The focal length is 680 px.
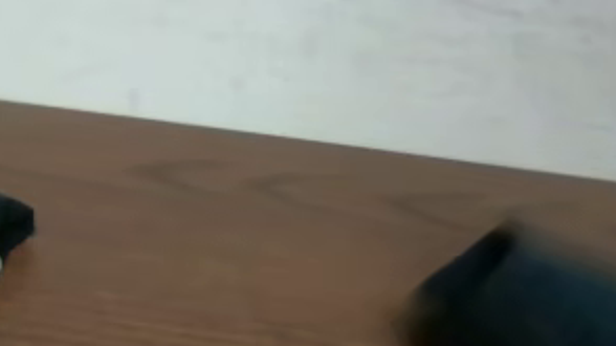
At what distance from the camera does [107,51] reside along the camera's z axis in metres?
0.560

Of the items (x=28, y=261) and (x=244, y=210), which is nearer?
(x=28, y=261)

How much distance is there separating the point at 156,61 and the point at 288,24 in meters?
0.113

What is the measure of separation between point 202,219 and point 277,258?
6.3 centimetres

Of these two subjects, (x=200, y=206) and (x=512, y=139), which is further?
(x=512, y=139)

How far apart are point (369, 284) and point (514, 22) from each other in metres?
0.275

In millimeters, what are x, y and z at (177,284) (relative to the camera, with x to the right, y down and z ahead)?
(-78, 66, 396)

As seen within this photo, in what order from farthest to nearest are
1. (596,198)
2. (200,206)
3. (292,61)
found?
(596,198), (292,61), (200,206)

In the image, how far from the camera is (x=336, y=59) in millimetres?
582

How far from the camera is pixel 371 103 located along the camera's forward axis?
60.4 centimetres

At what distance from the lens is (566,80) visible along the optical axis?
614 mm

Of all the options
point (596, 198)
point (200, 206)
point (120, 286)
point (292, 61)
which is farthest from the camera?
point (596, 198)

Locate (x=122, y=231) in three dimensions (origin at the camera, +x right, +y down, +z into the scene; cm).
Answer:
(-12.0, 3.8, 43.2)

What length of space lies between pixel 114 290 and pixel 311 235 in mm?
150

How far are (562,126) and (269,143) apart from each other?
0.872 ft

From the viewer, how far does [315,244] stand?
0.467 metres

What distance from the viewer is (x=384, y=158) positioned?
0.617 m

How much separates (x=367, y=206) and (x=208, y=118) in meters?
0.165

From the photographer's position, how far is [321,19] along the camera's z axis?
566 mm

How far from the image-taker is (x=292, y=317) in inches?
15.39

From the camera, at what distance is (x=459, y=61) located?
1.953 feet

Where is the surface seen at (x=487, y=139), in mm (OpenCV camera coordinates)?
(160, -29, 632)

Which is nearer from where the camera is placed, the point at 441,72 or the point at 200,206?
the point at 200,206
